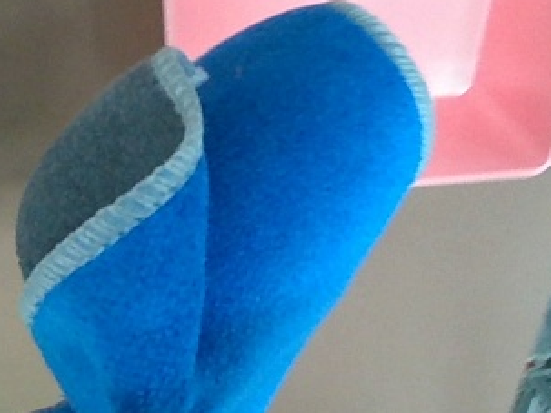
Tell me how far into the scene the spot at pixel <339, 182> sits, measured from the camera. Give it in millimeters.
Around 164 mm.

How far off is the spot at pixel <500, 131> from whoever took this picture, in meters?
Around 0.498 m.

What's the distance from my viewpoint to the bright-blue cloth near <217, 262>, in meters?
Around 0.149 m.

